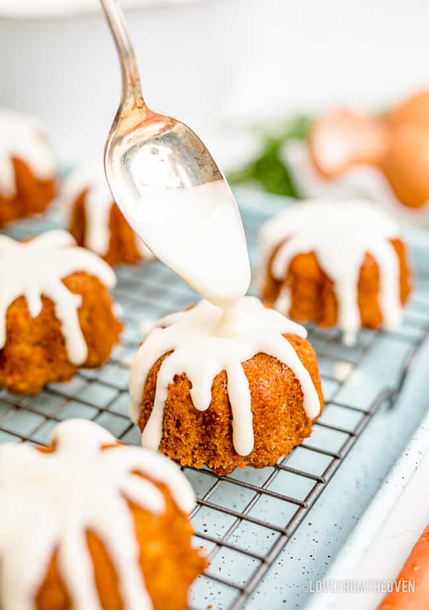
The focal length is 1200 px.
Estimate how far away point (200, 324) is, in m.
0.411
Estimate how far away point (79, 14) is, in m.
0.580
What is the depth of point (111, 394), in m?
0.458
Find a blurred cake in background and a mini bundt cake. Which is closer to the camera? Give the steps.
Blurred cake in background: pixel (334, 266), depth ≈ 47.1 cm
Mini bundt cake: pixel (225, 386), depth ≈ 39.2 cm
Depths: 39.2 < 47.1
Closer: mini bundt cake
